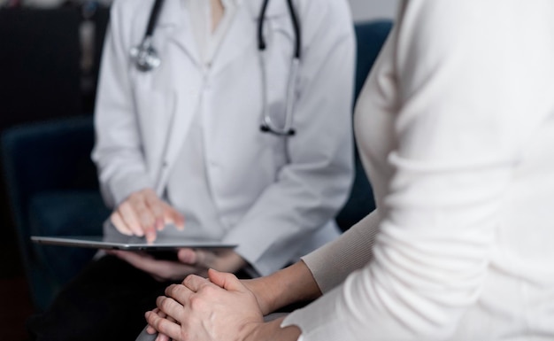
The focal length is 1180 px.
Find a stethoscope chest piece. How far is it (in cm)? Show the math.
Position in the image: (145, 56)
Opposite edges: (140, 43), (151, 69)
Size in the image = √((151 − 140)² + (69 − 43)²) = 28 px
Real size ≈ 3.8 cm
Distance from the camera = focal length × real size / size in the image = 1180 × 3.8 / 28 = 160.1 cm
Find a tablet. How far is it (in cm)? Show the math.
Position in the image: (128, 243)
Opposite edges: (31, 239), (234, 246)
Size in the image = √((234 − 31)² + (246 − 239)²) = 203 px
Real size ≈ 23.9 cm
Distance from the camera = focal length × real size / size in the image = 1180 × 23.9 / 203 = 138.9 cm
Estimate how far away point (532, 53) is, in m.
0.981
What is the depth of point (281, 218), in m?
1.545
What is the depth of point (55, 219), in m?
1.868
